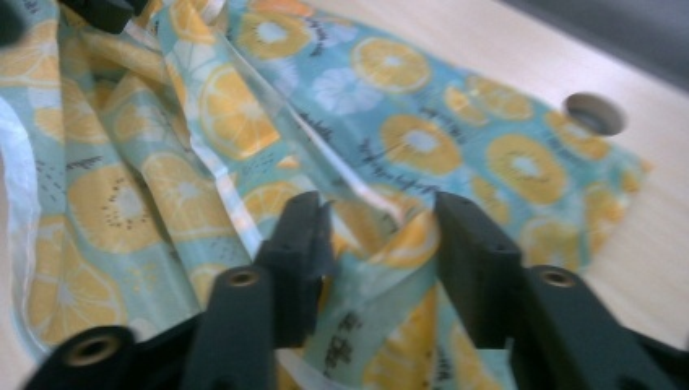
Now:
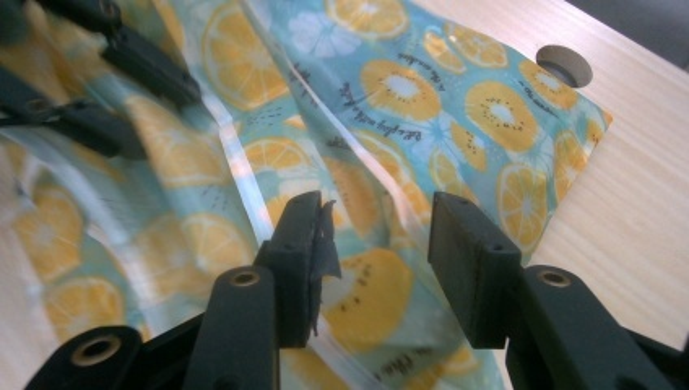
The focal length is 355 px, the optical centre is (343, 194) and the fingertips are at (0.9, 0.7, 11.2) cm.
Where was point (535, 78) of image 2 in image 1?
[561, 129]
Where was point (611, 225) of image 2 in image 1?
[655, 282]
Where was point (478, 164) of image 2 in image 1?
[501, 218]
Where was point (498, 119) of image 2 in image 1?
[521, 171]
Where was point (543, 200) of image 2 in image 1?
[574, 255]
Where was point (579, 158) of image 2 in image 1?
[613, 210]
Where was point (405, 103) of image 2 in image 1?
[424, 157]
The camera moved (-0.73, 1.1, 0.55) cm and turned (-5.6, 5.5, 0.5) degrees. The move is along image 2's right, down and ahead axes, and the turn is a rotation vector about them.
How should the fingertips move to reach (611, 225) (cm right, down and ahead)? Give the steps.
Same point in image 1: (655, 282)
Lens distortion: small
Without the rotation = (655, 282) rotated by (5.6, -5.5, -0.5) degrees = (595, 239)
Parallax in x = 595 - 611 = -16 px
Pixels from centre = 595 - 343 = 252 px
Depth = (focal length * move right - pixels from centre * move ahead) / parallax = (355 * (-0.73) - 252 * 0.55) / (-16) = (-259.15 - 138.6) / (-16) = -397.75 / (-16) = 24.9 cm
Right of the camera ~ 19.0 cm
Down from the camera ~ 2.2 cm
Offset = (right, down, depth) - fingertips = (19.0, 2.2, 24.9) - (0.9, 0.7, 11.2) = (18.1, 1.5, 13.7) cm
Would the fingertips close on that exact spot? no
